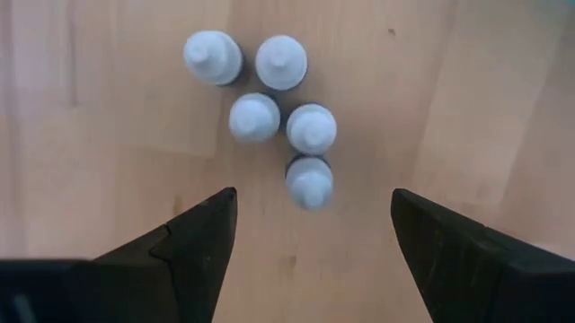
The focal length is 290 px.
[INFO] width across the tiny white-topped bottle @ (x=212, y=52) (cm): 2.0
